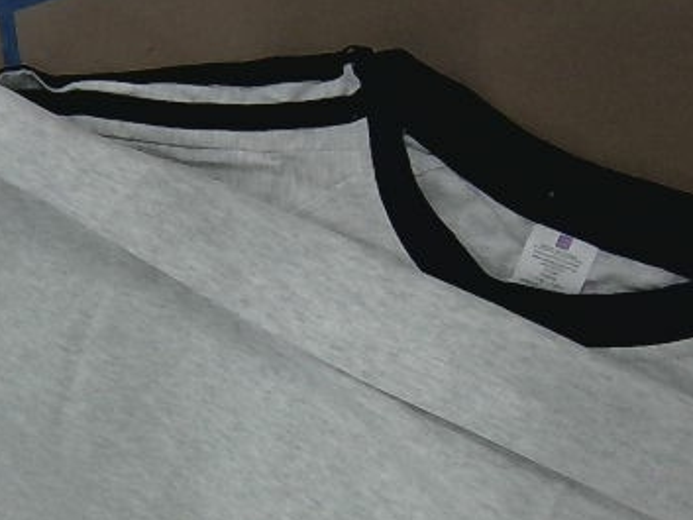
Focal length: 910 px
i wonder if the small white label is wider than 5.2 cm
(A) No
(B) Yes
(A)
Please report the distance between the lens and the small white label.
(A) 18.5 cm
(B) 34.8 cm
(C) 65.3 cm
(B)
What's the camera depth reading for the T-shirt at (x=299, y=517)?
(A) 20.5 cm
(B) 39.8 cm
(B)
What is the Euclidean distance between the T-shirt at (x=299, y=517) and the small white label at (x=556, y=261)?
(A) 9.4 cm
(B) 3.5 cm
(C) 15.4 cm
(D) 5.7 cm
(C)
